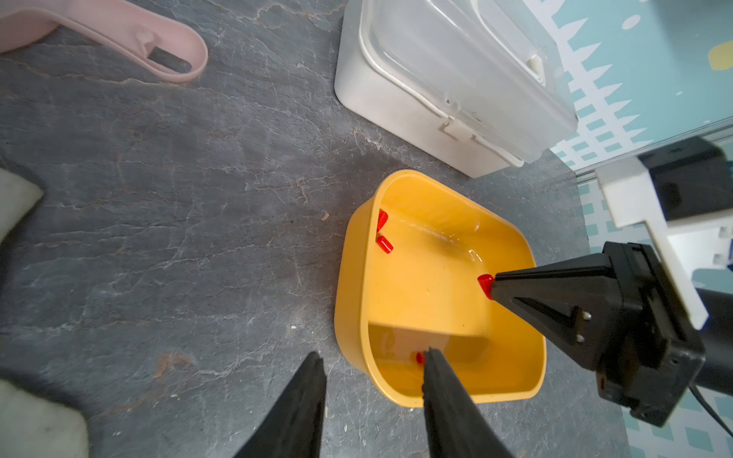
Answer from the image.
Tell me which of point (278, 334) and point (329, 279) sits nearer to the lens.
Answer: point (278, 334)
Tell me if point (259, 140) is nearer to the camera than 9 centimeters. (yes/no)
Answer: no
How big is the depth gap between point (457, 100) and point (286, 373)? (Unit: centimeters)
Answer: 6.0 centimeters
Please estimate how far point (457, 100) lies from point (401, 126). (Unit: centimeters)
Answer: 6.4 centimeters
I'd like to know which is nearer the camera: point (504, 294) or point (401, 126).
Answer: point (504, 294)
